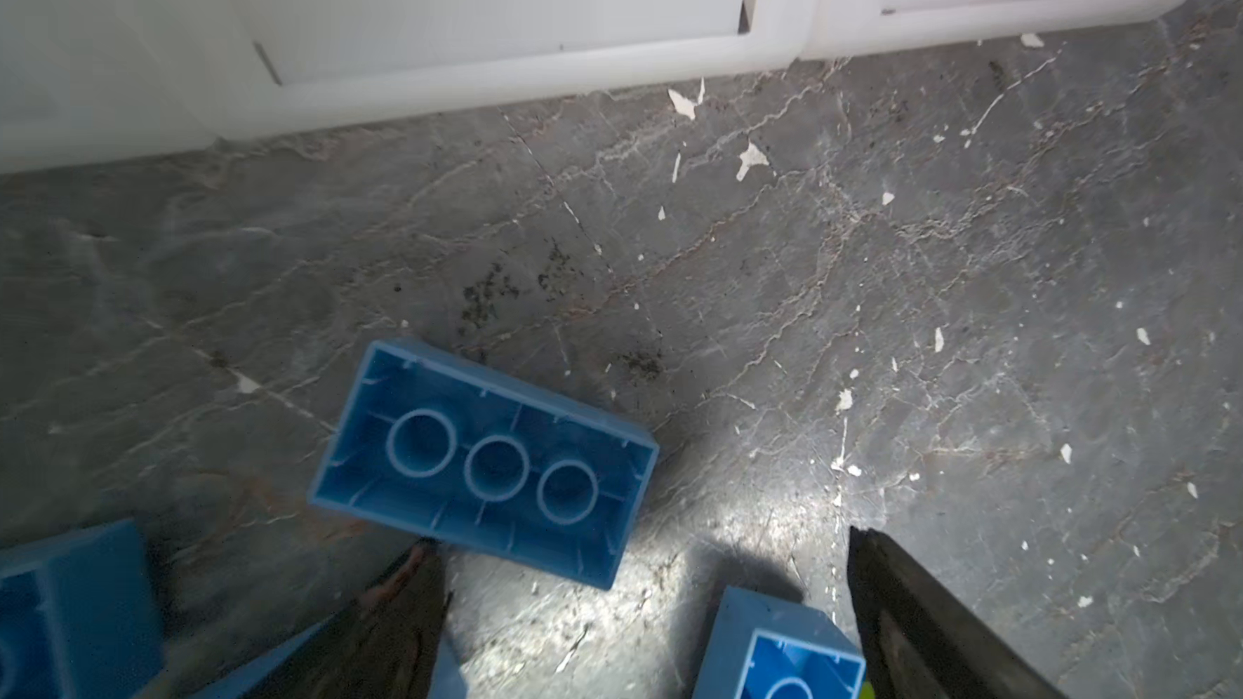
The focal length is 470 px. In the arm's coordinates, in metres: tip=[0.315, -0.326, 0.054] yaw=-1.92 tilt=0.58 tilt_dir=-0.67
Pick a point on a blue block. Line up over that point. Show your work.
Blue block: pixel (464, 457)
Going straight down, the gripper lands at: (638, 549)
Error right in the picture ≈ -0.037 m
Error up in the picture ≈ 0.020 m
Picture right, in the arm's axes = (cos(yaw), sin(yaw)) = (cos(-1.92), sin(-1.92)) = (-0.342, -0.940)
Picture up, in the arm's axes = (-sin(yaw), cos(yaw)) = (0.940, -0.342)
Move = error right × picture right + error up × picture up = -0.037 × (-0.342, -0.940) + 0.020 × (0.940, -0.342) = (0.031, 0.028) m
New position = tip + move = (0.315, -0.326) + (0.031, 0.028) = (0.346, -0.298) m
Distance to move = √(0.031² + 0.028²) = 0.042 m
Lined up before the move (within 0.02 m)? 0.042 ≥ 0.02, so no
